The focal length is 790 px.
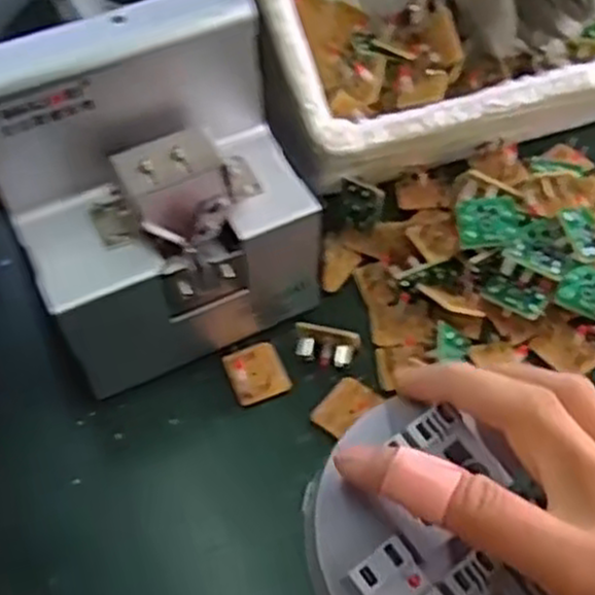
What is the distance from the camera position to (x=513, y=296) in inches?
15.38

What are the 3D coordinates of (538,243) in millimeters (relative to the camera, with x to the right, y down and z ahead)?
(122, -27, 396)

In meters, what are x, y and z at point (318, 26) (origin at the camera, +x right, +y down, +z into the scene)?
(0.012, -0.154, 0.460)

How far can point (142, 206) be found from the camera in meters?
0.327

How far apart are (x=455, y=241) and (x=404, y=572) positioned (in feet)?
0.658

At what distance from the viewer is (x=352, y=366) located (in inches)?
15.50

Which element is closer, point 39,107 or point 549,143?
point 39,107

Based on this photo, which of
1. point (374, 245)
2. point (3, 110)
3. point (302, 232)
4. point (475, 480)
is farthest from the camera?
point (374, 245)

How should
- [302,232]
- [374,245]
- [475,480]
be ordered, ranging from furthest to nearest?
[374,245]
[302,232]
[475,480]

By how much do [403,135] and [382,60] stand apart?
0.239 feet

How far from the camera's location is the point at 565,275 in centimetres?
38.6

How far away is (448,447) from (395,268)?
0.155 m

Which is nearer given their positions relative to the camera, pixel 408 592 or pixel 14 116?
pixel 408 592

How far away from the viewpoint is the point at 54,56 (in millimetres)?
316

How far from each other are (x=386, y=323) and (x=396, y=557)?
0.573ft

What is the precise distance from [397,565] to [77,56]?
0.227 m

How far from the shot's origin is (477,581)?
0.245 meters

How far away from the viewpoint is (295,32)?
40.3cm

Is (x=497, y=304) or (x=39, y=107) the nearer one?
(x=39, y=107)

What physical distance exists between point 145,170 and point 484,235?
16.9 cm

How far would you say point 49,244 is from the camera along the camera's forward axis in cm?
33.8

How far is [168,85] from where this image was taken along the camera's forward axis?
0.357 meters

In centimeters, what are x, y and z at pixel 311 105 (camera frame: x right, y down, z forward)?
(0.7, -9.3, 39.1)
